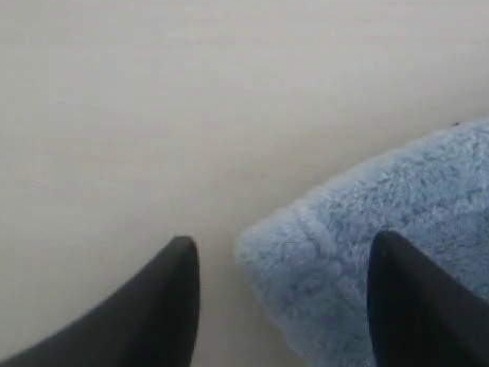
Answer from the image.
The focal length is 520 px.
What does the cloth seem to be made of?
It seems to be made of a soft, fluffy fabric.
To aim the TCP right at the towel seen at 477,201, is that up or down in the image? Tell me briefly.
Should be up.
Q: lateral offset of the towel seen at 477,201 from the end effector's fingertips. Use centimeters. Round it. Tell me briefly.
Close to 5 centimeters right.
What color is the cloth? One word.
Blue
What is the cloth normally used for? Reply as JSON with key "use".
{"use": "wiping or drying things"}
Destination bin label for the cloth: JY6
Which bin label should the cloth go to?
The cloth should go to the bin labeled JY6.
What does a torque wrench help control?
A torque wrench helps control how tightly a bolt or nut is turned.
